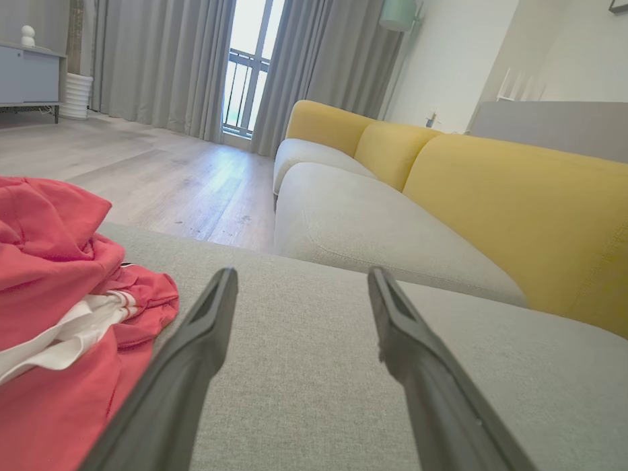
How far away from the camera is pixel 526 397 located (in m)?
0.31

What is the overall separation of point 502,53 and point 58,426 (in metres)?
2.22

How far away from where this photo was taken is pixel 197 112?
3.53 metres

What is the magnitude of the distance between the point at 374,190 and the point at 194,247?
38.06 inches

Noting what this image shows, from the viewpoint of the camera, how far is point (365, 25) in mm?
3426

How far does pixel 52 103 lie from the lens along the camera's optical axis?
7.595 ft

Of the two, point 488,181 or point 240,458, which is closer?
point 240,458

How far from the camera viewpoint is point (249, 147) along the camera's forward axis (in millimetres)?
3748

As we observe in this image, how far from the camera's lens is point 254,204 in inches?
77.45

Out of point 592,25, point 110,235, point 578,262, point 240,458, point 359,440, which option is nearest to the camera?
point 240,458

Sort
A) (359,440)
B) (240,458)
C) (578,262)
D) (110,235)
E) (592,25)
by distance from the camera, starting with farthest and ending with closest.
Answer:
(592,25), (578,262), (110,235), (359,440), (240,458)

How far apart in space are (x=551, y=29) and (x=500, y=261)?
154.9cm

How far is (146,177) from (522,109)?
1.93 m

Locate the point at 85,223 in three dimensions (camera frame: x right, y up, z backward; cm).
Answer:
(-20.1, 1.1, -27.9)

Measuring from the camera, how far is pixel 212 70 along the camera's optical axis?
341.3 centimetres

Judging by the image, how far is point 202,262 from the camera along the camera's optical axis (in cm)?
39.0

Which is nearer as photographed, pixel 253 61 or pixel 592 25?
pixel 592 25

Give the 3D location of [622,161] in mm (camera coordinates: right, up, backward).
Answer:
(936, 227, -1008)

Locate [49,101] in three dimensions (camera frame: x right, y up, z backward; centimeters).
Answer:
(-191.6, 97.4, -228.5)

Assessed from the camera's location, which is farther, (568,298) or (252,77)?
(252,77)

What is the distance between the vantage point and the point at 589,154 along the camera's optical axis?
1.12 meters

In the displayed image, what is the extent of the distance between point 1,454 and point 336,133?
2.88 m

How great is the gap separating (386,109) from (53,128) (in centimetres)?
292.9
